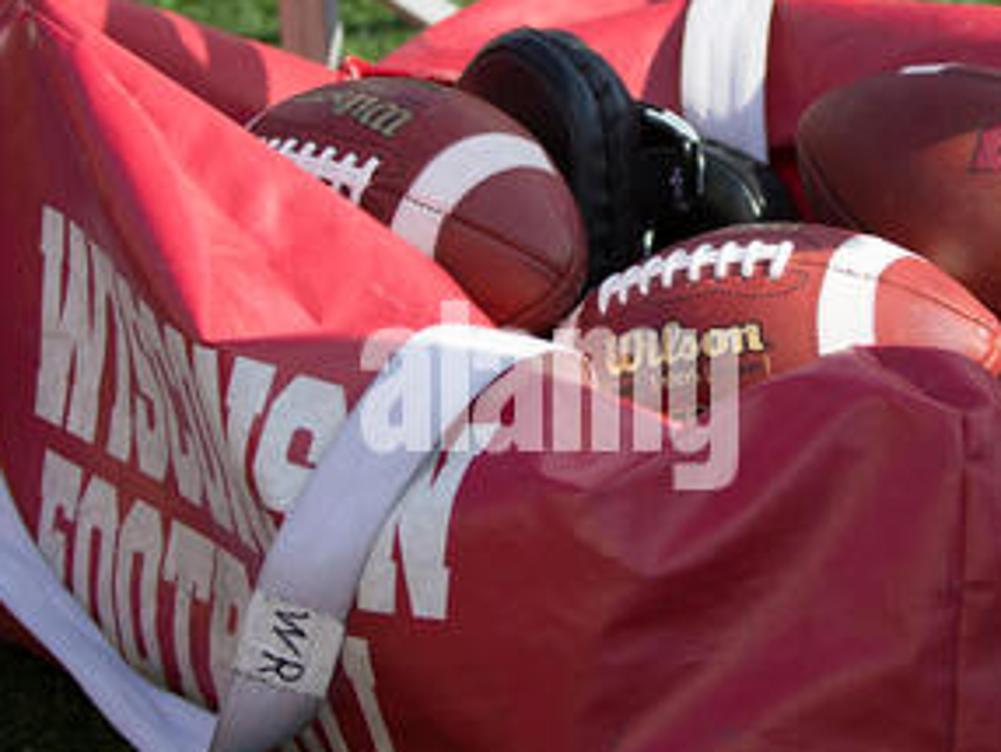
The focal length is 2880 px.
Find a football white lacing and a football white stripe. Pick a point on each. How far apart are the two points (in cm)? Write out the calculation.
Football white lacing: pixel (698, 267), depth ~ 158.9 cm
Football white stripe: pixel (460, 180), depth ~ 163.6 cm
Difference in the image plane ~ 14.3 cm
Depth difference = 163.6 - 158.9 = 4.7 cm
Distance = sqrt(difference in the image plane**2 + depth difference**2) = sqrt(14.3**2 + 4.7**2) = 15.1 cm
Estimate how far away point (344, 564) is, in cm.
142.9
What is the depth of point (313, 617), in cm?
143.9
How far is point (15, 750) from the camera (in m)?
1.637
